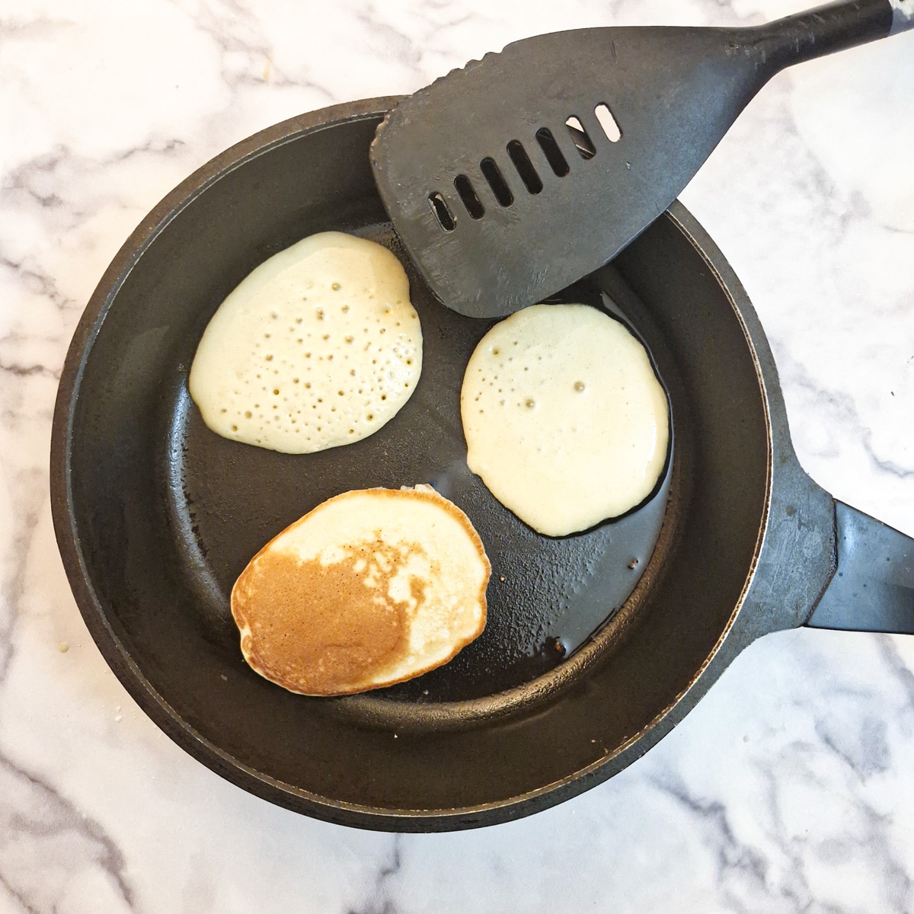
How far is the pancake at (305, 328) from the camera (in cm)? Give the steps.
Endpoints: (195, 352), (423, 350)
True size ~ 9.6 cm
Apparent size = sqrt((423 - 195)**2 + (352 - 350)**2) = 228 px
Focal length ~ 960 px
Depth = focal length * true size / apparent size = 960 * 9.6 / 228 = 40.4 cm
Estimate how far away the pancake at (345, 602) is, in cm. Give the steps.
Endpoints: (232, 589), (486, 589)
True size ~ 10.5 cm
Apparent size = 486 - 232 = 254 px
Depth = focal length * true size / apparent size = 960 * 10.5 / 254 = 39.7 cm
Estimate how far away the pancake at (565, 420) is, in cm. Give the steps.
Endpoints: (564, 304), (564, 535)
True size ~ 9.9 cm
Apparent size = 535 - 304 = 231 px
Depth = focal length * true size / apparent size = 960 * 9.9 / 231 = 41.1 cm
